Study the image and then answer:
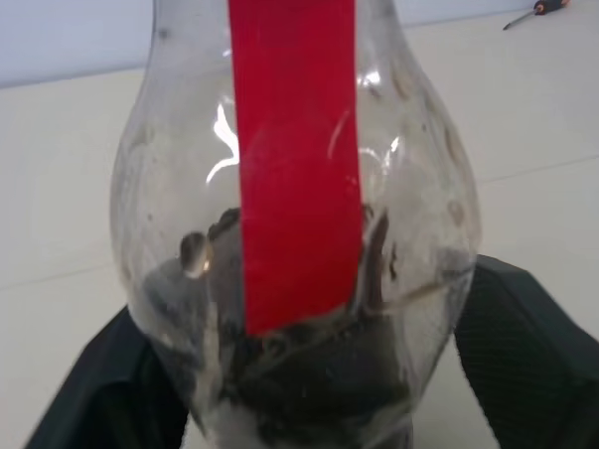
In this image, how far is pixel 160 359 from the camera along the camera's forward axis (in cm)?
6.9

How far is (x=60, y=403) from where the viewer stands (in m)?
0.060

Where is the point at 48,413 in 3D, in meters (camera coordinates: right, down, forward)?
(-0.040, 0.030, 0.060)

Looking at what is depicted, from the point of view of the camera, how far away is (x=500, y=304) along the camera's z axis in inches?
2.80

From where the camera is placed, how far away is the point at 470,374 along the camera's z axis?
0.079 meters

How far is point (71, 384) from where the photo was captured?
62mm

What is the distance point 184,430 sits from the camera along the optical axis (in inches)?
2.98

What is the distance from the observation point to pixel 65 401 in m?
0.060

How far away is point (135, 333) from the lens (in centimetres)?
6.8

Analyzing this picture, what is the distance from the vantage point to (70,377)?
6.2 centimetres
